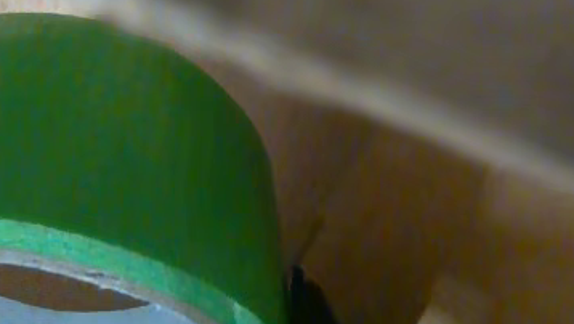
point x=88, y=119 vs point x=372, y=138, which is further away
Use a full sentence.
Seen from the camera, of point x=88, y=119 and point x=372, y=138 the further one is point x=372, y=138.

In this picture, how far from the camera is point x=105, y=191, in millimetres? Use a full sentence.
The image puts point x=105, y=191 at a depth of 65 mm.

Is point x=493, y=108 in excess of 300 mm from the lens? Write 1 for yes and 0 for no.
0

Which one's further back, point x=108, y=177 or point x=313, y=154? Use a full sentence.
Checking point x=108, y=177 against point x=313, y=154, the farther from the camera turns out to be point x=313, y=154.

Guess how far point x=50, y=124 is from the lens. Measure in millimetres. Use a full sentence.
In this image, the depth of point x=50, y=124 is roughly 68 mm.

